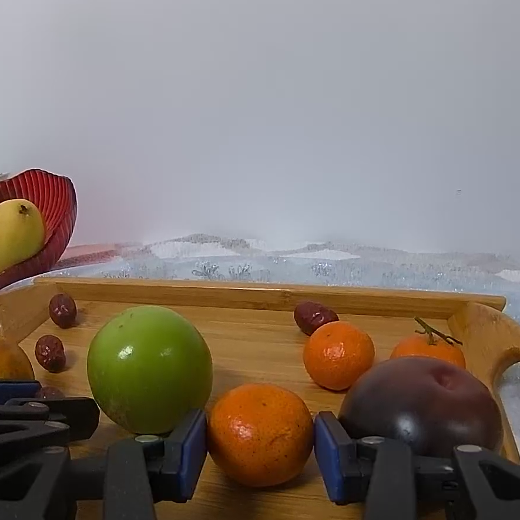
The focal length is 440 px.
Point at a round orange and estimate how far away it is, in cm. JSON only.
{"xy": [261, 427], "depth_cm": 13.5}
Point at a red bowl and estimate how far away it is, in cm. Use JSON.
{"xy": [49, 191], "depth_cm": 49.0}
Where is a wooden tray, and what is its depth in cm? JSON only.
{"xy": [244, 321], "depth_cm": 29.6}
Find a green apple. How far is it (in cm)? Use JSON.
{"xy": [150, 369], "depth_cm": 17.4}
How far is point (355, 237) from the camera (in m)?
0.581
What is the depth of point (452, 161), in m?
0.509
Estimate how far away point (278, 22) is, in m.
0.476
